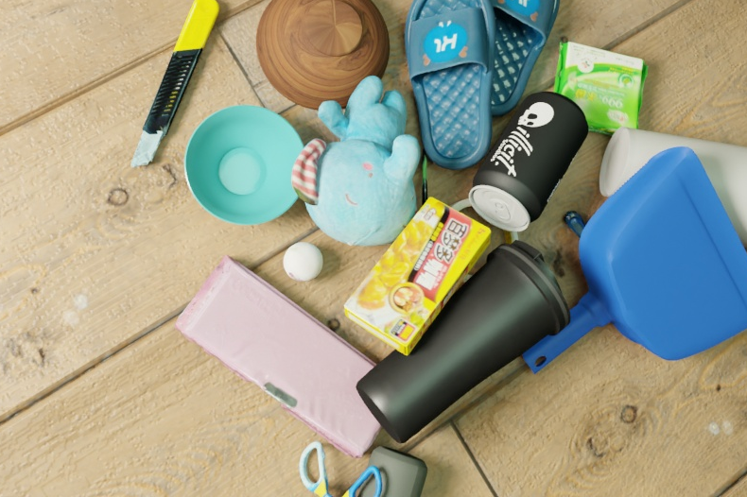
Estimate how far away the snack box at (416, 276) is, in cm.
85.4
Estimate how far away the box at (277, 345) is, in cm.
87.4
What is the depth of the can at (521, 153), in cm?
93.4
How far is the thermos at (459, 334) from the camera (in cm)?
86.2
